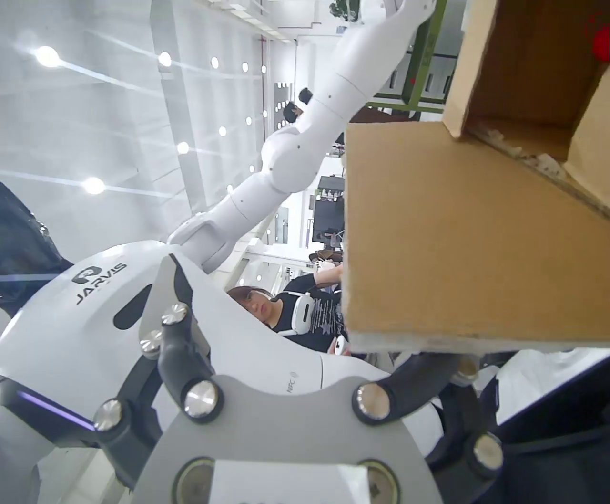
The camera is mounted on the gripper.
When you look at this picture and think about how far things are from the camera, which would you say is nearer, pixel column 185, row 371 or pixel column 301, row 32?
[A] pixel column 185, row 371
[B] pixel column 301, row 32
[A] pixel column 185, row 371
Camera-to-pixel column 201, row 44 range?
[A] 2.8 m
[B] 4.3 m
[B] 4.3 m
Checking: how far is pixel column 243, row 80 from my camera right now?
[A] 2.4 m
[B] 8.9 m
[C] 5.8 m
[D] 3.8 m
[C] 5.8 m
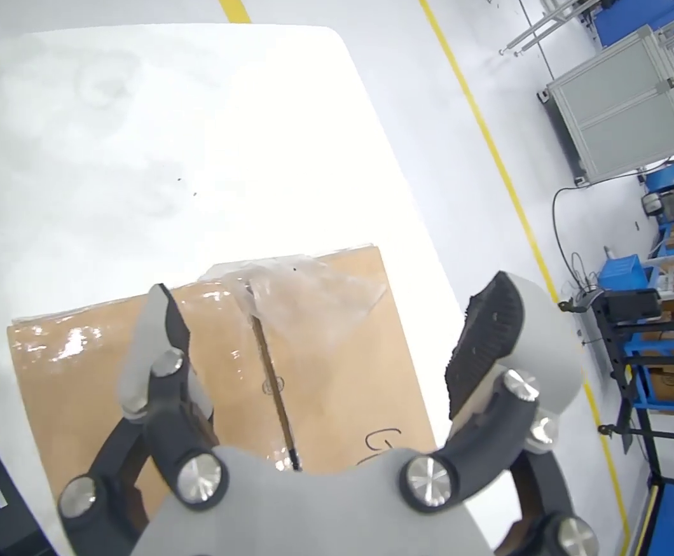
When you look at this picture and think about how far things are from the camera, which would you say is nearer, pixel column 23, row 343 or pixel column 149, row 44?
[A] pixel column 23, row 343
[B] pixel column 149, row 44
[A] pixel column 23, row 343
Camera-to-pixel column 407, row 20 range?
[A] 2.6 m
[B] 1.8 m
[B] 1.8 m
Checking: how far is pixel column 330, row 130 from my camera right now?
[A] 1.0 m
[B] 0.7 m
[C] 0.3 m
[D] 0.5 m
[D] 0.5 m
